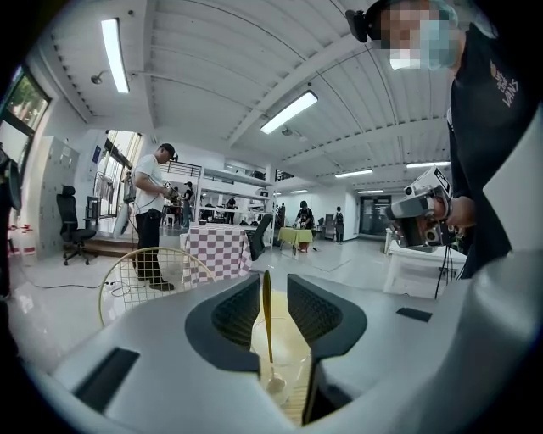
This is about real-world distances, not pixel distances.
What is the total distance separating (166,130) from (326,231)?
6841 mm

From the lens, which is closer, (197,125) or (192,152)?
(197,125)

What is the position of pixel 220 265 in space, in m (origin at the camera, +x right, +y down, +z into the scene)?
(-0.590, 0.568, 1.313)

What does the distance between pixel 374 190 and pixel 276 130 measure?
5194 millimetres

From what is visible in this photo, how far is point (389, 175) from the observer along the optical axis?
3942 mm

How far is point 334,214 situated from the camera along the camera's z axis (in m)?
5.509

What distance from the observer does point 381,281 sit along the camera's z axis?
182.6cm

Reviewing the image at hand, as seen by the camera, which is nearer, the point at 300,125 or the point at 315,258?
the point at 300,125

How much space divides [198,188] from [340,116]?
3215 millimetres

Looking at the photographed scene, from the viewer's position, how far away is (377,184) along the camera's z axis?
16.064ft

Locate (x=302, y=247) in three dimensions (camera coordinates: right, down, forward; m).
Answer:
(0.931, 1.030, 3.959)

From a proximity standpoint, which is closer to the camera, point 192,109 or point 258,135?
point 192,109

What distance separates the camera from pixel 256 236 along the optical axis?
1.697 metres

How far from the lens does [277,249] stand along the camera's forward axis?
3.827 m

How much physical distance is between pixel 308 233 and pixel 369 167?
11.004 ft

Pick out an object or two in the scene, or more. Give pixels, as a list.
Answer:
- slim gold-coloured spoon (266, 319)
- small clear glass cup (287, 360)

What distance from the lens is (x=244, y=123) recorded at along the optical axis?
2387 millimetres

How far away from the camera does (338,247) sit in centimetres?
456.0
